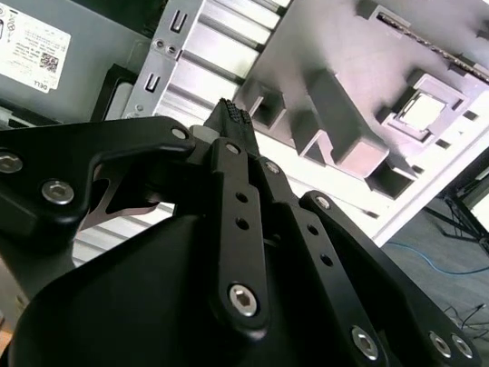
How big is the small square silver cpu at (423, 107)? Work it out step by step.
Real span ~ 3.4 cm
Endpoints: (412, 126), (431, 96)
Span in pixels = sqrt((431 - 412)**2 + (126 - 96)**2) = 36 px
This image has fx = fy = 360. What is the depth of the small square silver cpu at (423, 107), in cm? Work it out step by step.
Distance = focal length * real span / span in pixels = 360 * 3.4 / 36 = 34.0 cm
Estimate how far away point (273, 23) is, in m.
0.35
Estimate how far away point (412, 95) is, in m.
0.36
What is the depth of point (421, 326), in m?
0.08
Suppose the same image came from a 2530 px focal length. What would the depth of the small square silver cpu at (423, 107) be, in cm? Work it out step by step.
Distance = focal length * real span / span in pixels = 2530 * 3.4 / 36 = 238.9 cm
